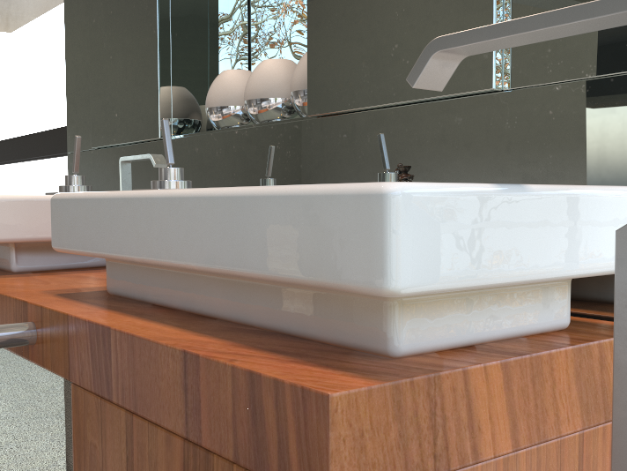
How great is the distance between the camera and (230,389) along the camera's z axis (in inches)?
25.6

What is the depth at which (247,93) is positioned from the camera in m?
1.53

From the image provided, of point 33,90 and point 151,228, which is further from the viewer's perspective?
point 33,90

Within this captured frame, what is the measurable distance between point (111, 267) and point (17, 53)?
401 centimetres

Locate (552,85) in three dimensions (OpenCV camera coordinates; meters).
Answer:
(0.29, -0.18, 0.94)

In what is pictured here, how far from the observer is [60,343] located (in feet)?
3.20

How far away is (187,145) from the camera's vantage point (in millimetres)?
1673

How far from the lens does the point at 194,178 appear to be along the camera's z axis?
1.65 meters

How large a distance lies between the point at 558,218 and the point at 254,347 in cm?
30

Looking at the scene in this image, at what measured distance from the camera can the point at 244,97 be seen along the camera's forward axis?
1.54m

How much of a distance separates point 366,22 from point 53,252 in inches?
31.4

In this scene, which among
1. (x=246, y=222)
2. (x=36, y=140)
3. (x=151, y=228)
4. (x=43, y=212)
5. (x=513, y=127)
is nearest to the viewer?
(x=246, y=222)

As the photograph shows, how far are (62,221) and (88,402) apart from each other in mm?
321

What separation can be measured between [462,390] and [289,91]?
3.18 ft

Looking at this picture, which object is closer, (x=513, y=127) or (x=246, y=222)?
(x=246, y=222)

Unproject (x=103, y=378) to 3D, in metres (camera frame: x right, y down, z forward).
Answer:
(-0.23, 0.16, 0.87)

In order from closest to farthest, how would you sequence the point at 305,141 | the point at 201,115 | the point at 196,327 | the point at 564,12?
the point at 564,12
the point at 196,327
the point at 305,141
the point at 201,115

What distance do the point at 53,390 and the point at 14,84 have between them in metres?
3.95

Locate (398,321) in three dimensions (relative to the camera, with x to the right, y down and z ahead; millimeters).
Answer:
(71, 72, 652)

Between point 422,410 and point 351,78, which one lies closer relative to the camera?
point 422,410

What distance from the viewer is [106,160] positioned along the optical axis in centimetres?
202

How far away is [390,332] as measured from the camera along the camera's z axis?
2.14 ft

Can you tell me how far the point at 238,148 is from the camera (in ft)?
4.95
